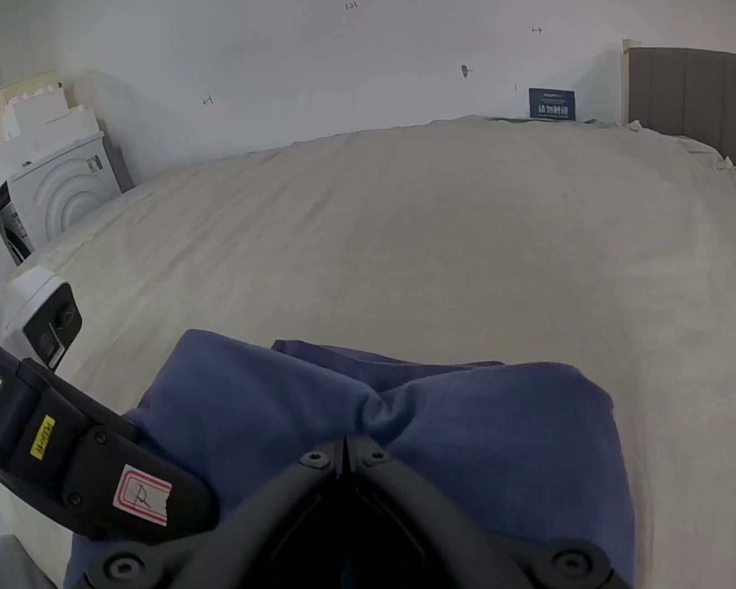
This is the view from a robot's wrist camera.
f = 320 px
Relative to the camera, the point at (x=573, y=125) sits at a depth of 700 mm.
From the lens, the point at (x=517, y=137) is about 545 mm away.
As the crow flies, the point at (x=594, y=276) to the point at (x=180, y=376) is 272 mm.
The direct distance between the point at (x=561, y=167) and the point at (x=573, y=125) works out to 550 mm.
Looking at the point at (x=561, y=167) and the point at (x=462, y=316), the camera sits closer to the point at (x=462, y=316).
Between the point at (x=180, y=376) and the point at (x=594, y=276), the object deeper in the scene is the point at (x=594, y=276).
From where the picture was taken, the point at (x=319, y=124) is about 1046 mm away.
